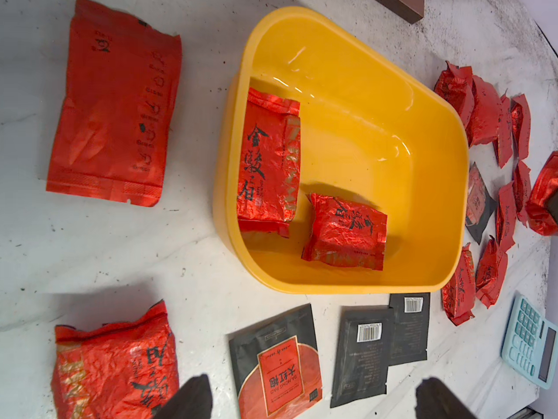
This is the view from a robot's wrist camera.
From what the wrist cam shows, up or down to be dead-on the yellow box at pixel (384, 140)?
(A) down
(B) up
B
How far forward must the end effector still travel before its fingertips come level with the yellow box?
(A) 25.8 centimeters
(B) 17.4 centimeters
A
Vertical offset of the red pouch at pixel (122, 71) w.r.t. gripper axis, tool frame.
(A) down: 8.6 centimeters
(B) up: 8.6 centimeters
B
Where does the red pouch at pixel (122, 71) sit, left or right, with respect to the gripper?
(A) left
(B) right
A
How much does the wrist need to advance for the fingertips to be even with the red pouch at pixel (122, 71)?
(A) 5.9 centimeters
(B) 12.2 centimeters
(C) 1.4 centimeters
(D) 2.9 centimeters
B
